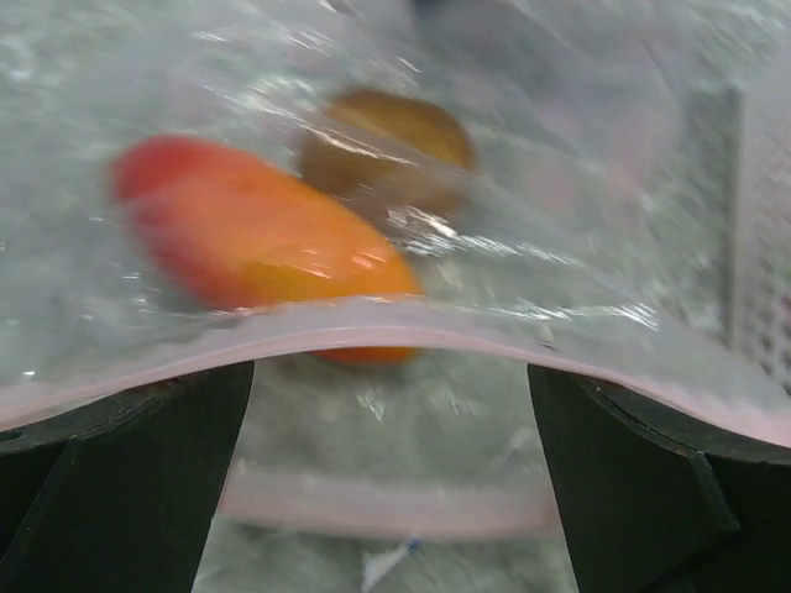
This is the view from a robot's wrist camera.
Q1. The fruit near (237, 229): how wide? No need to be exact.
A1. About 5 cm

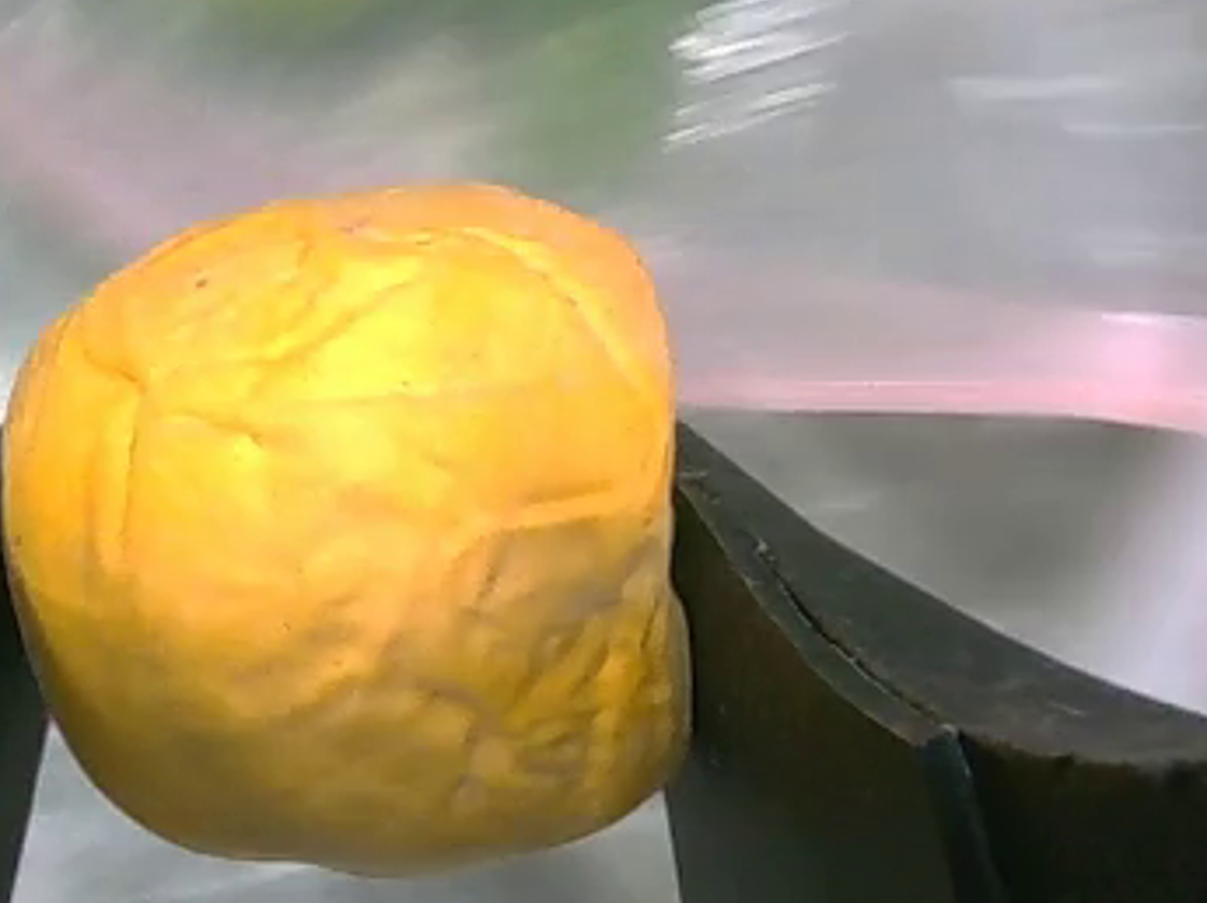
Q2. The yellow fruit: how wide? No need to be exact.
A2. About 5 cm

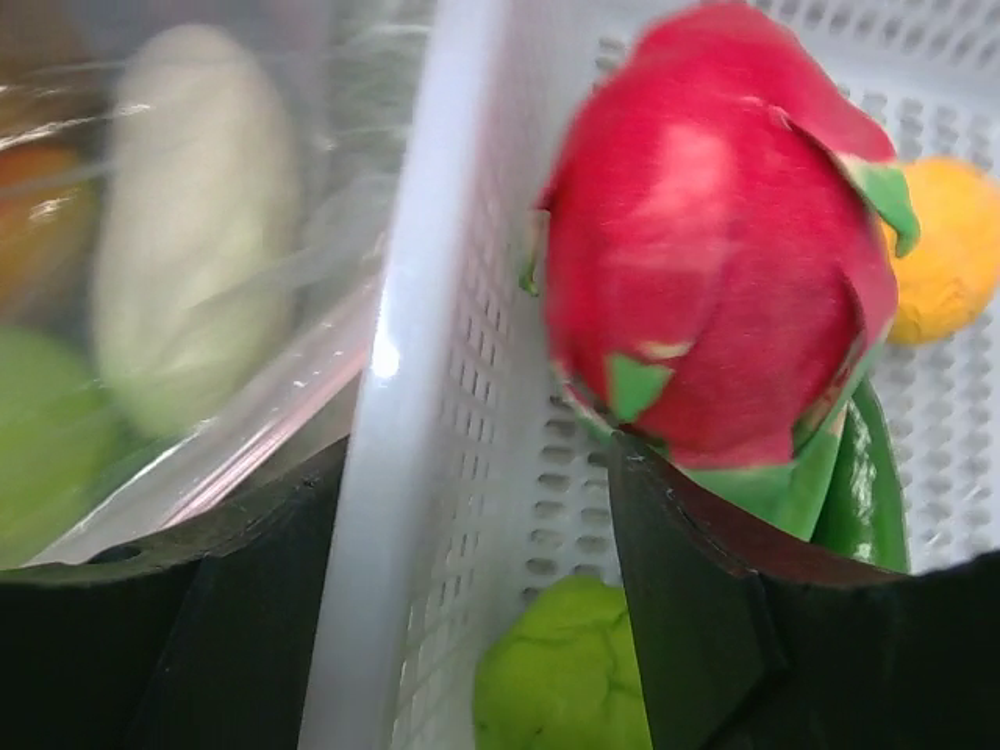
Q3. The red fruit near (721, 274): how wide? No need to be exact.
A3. About 8 cm

